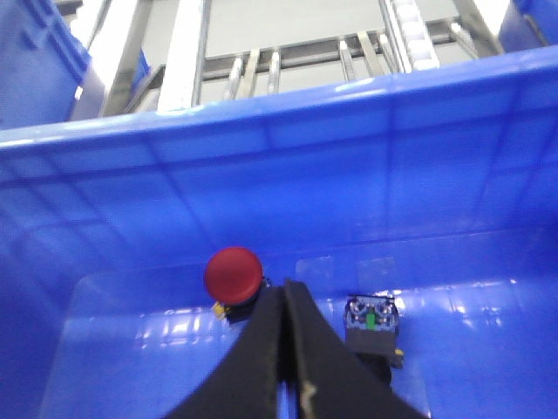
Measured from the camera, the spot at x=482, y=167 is 26.3 cm away.
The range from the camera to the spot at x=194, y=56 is 55.8 cm.
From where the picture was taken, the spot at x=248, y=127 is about 23.1 cm away.
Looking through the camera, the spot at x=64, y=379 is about 31.8 cm away.
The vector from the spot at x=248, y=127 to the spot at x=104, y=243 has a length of 16.8 cm.
